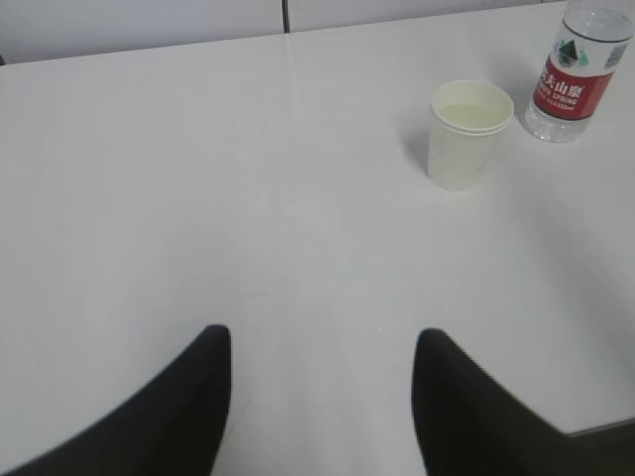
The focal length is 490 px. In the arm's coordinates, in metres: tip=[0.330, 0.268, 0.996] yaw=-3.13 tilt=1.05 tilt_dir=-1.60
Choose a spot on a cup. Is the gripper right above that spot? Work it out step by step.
Cup: pixel (466, 134)
Going straight down, the gripper lands: below the picture
Error right in the picture ≈ 0.126 m
Error up in the picture ≈ 0.267 m
Picture right, in the arm's axes = (cos(yaw), sin(yaw)) = (cos(-3.13), sin(-3.13)) = (-1.000, -0.012)
Picture up, in the arm's axes = (-sin(yaw), cos(yaw)) = (0.012, -1.000)
Move = error right × picture right + error up × picture up = 0.126 × (-1.000, -0.012) + 0.267 × (0.012, -1.000) = (-0.123, -0.269) m
Target = tip + move = (0.330, 0.268) + (-0.123, -0.269) = (0.207, -0.001) m
Length of the move = √((-0.123)² + (-0.269)²) = 0.296 m
Lined up (within 0.02 m)? 0.296 ≥ 0.02, so no
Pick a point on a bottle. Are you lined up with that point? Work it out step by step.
Bottle: pixel (578, 74)
Going straight down, the gripper lands: below the picture
Error right in the picture ≈ 0.243 m
Error up in the picture ≈ 0.349 m
Picture right, in the arm's axes = (cos(yaw), sin(yaw)) = (cos(-3.13), sin(-3.13)) = (-1.000, -0.012)
Picture up, in the arm's axes = (-sin(yaw), cos(yaw)) = (0.012, -1.000)
Move = error right × picture right + error up × picture up = 0.243 × (-1.000, -0.012) + 0.349 × (0.012, -1.000) = (-0.239, -0.352) m
Target = tip + move = (0.330, 0.268) + (-0.239, -0.352) = (0.091, -0.084) m
Length of the move = √((-0.239)² + (-0.352)²) = 0.425 m
Lined up (within 0.02 m)? 0.425 ≥ 0.02, so no
